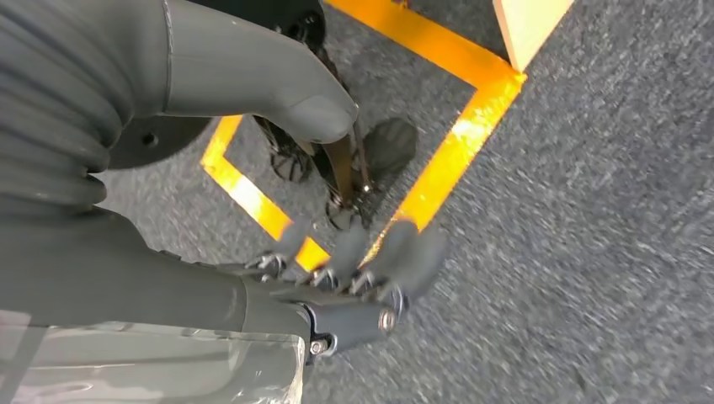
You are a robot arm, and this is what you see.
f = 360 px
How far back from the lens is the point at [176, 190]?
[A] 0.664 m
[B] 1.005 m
B
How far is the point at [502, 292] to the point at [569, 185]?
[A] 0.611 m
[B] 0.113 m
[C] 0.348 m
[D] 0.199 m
D
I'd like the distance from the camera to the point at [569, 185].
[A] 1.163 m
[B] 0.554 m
B
